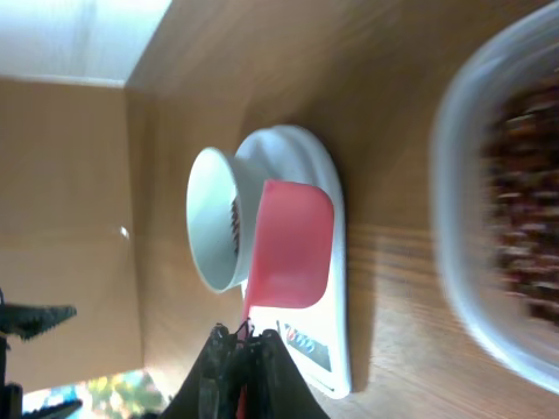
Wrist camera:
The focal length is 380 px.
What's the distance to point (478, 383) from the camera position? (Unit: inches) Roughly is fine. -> ~9 inches
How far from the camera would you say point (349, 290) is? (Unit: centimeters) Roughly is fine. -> ~30 centimeters
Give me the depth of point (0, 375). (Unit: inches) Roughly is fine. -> ~14 inches
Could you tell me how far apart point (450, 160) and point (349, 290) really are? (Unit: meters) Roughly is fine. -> ~0.18 meters
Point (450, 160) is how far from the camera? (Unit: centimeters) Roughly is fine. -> ~14 centimeters
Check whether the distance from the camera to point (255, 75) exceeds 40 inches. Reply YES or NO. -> NO
